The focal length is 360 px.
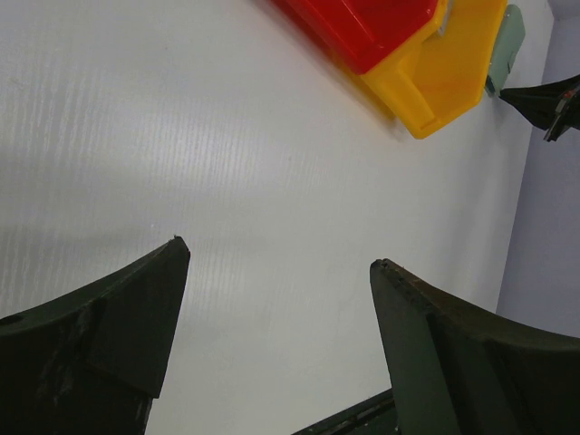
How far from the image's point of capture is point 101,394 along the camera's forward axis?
8.5cm

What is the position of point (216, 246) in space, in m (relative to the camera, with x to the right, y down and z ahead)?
(-0.054, 0.018, 0.253)

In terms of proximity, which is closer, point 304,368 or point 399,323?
point 399,323

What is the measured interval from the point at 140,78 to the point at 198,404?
22.8 cm

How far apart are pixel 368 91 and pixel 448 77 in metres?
0.090

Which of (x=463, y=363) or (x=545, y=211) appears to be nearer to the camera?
(x=463, y=363)

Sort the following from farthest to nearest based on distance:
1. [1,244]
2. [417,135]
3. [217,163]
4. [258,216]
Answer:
[417,135] > [258,216] > [217,163] > [1,244]

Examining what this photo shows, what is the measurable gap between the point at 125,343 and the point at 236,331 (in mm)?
188

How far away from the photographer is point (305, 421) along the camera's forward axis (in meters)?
0.357

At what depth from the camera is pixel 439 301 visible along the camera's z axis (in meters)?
0.093

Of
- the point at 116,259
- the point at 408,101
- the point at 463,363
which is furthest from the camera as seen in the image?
the point at 408,101

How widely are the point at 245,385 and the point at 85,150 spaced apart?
214 millimetres

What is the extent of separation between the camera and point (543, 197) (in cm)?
75.1

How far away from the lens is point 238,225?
0.264 meters

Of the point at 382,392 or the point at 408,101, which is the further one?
the point at 382,392

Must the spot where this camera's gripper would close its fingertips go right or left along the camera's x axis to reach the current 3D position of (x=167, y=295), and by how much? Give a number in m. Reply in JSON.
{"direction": "left", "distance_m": 0.039}

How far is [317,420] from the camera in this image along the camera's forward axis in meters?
0.373

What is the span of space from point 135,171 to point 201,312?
0.108 m

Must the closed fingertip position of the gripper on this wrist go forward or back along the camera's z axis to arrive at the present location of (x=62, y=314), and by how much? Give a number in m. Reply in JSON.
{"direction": "back", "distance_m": 0.071}

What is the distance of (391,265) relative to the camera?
130mm

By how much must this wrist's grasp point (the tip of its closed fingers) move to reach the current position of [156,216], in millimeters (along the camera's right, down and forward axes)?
(-78, -22, 71)

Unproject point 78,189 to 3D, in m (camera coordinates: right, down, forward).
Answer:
(-0.115, -0.017, 0.188)

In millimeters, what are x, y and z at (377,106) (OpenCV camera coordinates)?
(86, -117, 359)

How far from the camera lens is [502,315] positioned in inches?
30.88

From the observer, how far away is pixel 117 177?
0.201 m

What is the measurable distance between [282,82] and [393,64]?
93mm

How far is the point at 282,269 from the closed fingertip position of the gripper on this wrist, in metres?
0.154
